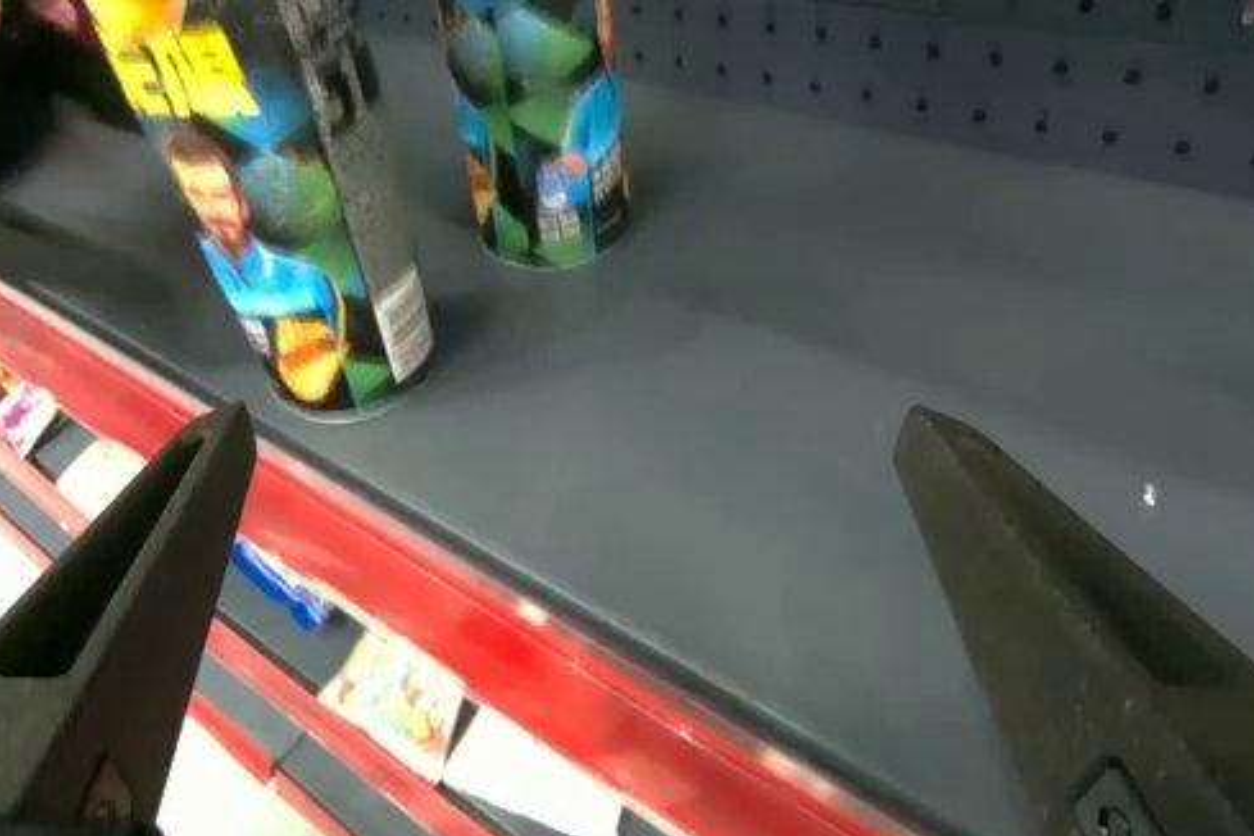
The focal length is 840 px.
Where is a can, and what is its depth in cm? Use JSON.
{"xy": [244, 73], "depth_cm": 20.5}
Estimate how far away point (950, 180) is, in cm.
35.0
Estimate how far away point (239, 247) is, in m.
0.242
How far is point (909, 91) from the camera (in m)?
0.370
